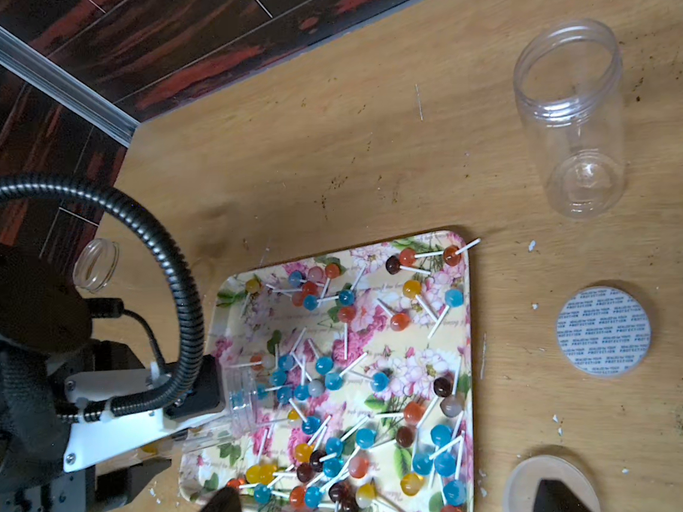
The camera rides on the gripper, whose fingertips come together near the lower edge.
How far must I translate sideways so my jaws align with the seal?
5.5 inches right
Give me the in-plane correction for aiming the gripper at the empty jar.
4.0 inches right, 2.2 inches up
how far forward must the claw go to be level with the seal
approximately 5.9 inches
